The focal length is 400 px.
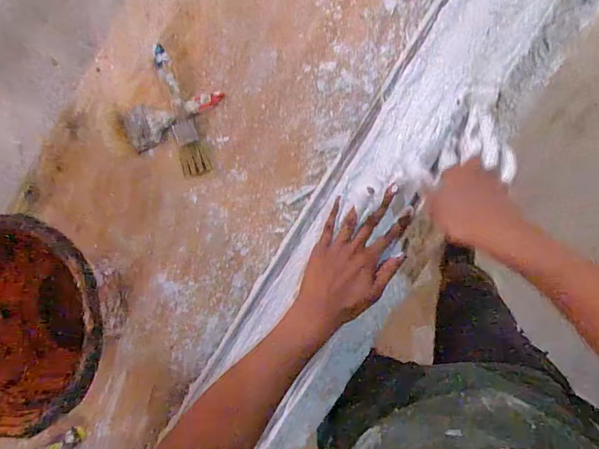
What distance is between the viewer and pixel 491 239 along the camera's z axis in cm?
158.8

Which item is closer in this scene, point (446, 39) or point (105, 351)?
point (446, 39)

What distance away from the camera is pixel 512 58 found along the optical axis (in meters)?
0.51

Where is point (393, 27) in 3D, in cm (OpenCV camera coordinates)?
(13.5, -28.2, 57.3)

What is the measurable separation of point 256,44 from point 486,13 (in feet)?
1.03

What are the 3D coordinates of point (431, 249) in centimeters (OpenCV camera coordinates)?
(18.6, 3.5, 56.5)

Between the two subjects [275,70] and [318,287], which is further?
[275,70]

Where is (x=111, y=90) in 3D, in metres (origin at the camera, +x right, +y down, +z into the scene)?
(-0.291, -0.207, 0.620)

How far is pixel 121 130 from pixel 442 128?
0.46m

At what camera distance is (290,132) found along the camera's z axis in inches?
23.27

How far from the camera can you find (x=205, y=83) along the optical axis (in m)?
0.60

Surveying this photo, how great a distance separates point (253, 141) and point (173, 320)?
0.30m

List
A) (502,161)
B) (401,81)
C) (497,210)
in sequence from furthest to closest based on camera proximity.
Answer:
(497,210)
(401,81)
(502,161)

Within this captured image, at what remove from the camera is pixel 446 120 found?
50.1 centimetres

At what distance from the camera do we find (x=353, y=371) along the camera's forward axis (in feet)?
1.89

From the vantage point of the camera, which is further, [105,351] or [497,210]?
[497,210]

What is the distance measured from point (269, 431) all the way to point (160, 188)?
385 millimetres

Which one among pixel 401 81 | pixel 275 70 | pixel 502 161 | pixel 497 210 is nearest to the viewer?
pixel 502 161

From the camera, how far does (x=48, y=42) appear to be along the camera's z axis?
1.36 m

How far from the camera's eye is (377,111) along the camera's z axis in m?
0.53

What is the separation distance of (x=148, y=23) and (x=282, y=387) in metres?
0.56

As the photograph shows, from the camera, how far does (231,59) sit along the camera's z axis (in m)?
0.60

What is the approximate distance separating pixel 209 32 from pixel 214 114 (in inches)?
5.04
